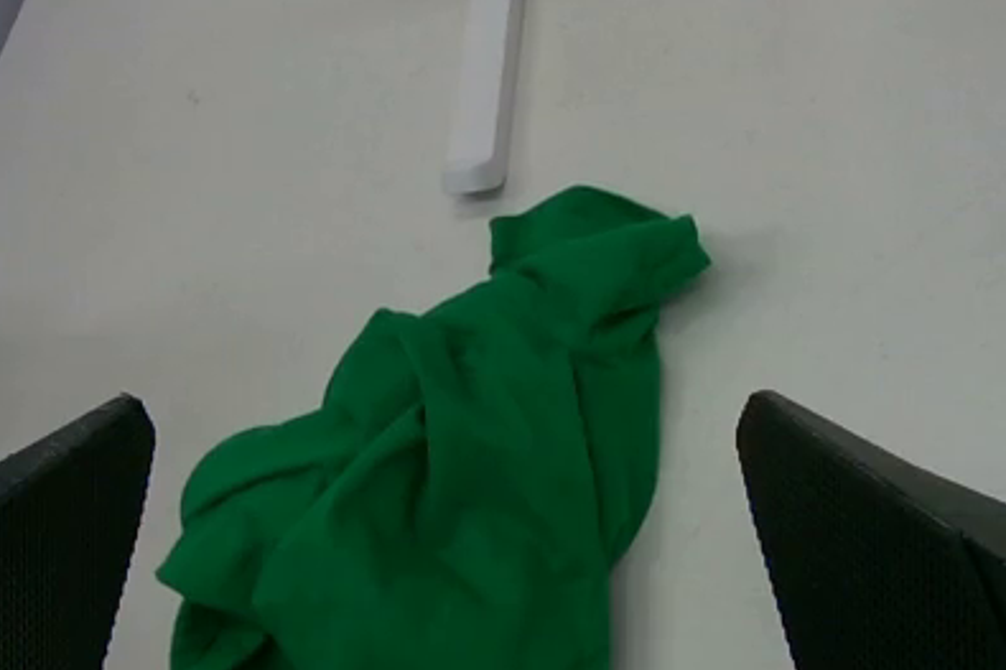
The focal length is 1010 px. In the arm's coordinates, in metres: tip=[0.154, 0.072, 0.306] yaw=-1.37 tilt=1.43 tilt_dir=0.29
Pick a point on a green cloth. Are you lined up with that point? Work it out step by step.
Green cloth: pixel (393, 559)
Spot straight below the gripper: (858, 668)
Error right in the image ≈ -0.157 m
Error up in the image ≈ 0.042 m
Image right, in the arm's axes = (cos(yaw), sin(yaw)) = (cos(-1.37), sin(-1.37)) = (0.199, -0.980)
Image up, in the arm's axes = (-sin(yaw), cos(yaw)) = (0.980, 0.199)
Move = error right × image right + error up × image up = -0.157 × (0.199, -0.980) + 0.042 × (0.980, 0.199) = (0.010, 0.162) m
New position = tip + move = (0.154, 0.072) + (0.010, 0.162) = (0.164, 0.234) m
Length of the move = √(0.010² + 0.162²) = 0.162 m
Lined up (within 0.02 m)? 0.162 ≥ 0.02, so no
